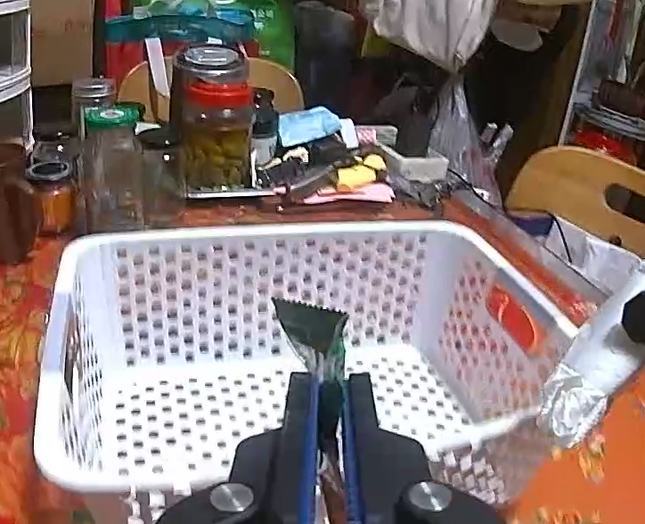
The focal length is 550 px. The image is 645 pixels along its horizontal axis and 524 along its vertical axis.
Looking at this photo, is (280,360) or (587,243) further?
(587,243)

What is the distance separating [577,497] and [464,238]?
221 millimetres

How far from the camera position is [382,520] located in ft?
0.26

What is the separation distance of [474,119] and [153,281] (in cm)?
86.7

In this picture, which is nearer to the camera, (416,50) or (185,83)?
(185,83)

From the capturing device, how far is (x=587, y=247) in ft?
2.67

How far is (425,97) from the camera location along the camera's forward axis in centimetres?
106.1

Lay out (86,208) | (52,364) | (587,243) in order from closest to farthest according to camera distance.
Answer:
(52,364)
(86,208)
(587,243)

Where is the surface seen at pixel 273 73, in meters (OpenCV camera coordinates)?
(-0.102, -0.394, 1.102)

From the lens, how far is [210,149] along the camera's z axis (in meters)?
0.68

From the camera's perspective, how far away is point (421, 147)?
33.36 inches

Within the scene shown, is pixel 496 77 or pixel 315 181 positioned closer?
pixel 315 181

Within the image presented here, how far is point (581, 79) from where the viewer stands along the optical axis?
6.893 feet

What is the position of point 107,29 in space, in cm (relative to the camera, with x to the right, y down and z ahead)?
(-44.1, -47.1, 98.9)

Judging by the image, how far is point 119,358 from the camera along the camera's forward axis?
390 mm

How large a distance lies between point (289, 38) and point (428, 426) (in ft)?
3.30

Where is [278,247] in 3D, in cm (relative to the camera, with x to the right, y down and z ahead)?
(-3.2, -1.1, 39.9)

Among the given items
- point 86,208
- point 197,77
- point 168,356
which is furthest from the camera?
point 197,77

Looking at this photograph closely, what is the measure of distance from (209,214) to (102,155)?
17.6 cm

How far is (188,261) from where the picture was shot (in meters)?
0.38

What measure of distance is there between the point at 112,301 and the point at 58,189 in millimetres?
258

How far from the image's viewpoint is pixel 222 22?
1.05 metres

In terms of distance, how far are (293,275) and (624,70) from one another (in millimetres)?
2284
